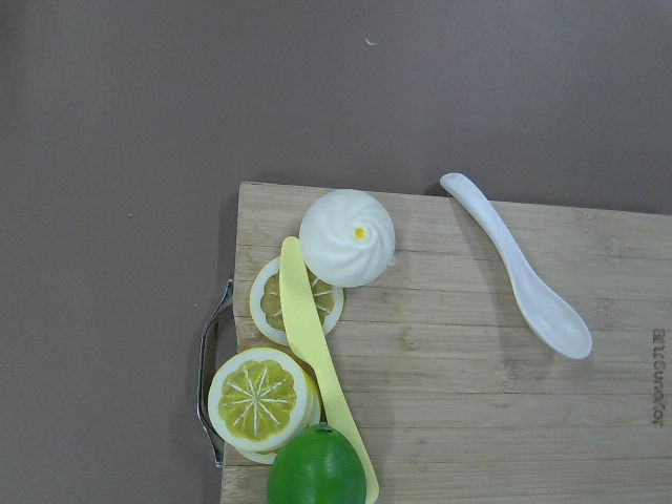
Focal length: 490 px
[INFO] pixel (x=417, y=230) camera range: 30.3 cm.
[INFO] direct distance pixel (x=120, y=298)–pixel (x=417, y=230): 18.5 cm.
[INFO] pixel (x=120, y=298) depth (from camera): 29.5 cm.
